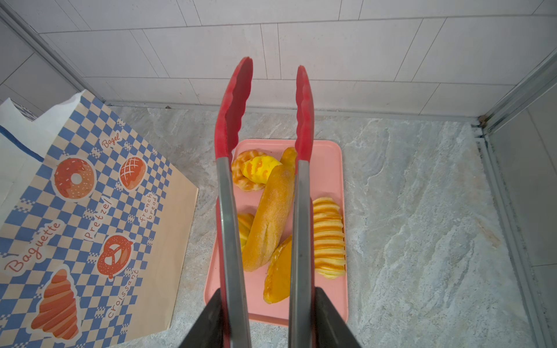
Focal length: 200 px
Increasing the gripper's distance from the baguette at <275, 203> requires a lateral move to the left.
To line up with the gripper, the pink tray at <325, 164> must be moved to the left in this image.
